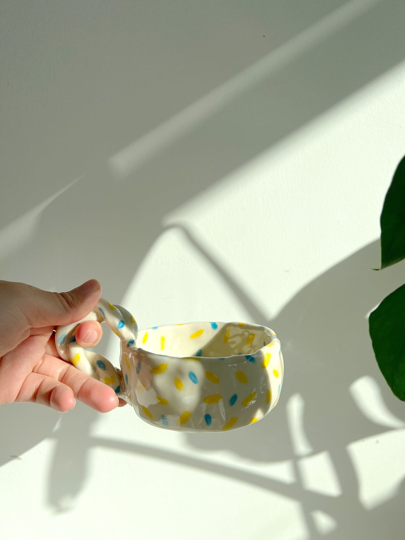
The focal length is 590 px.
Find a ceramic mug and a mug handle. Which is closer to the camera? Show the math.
Ceramic mug: pixel (184, 369), depth ~ 36.0 cm
Mug handle: pixel (95, 358), depth ~ 40.3 cm
Compare the depths: 36.0 < 40.3
Closer: ceramic mug
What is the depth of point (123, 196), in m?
0.552
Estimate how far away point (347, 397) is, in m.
0.599
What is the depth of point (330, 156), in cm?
56.0
